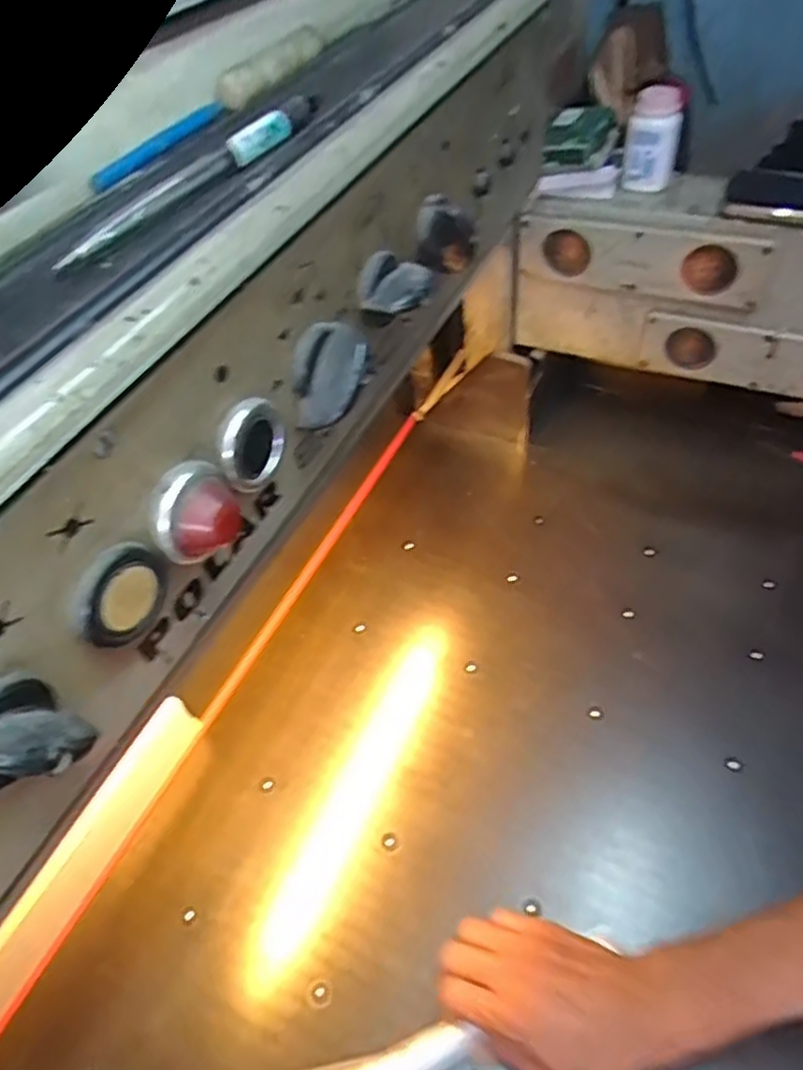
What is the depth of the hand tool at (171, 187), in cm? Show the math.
Edge pixels: (52, 269), (315, 102)
True size parallel to the image plane ≈ 11.3 cm
Apparent size = √((315 − 52)² + (269 − 102)²) = 312 px
Focal length ≈ 710 px
Distance = focal length × true size ÷ apparent size = 710 × 11.3 ÷ 312 = 25.7 cm
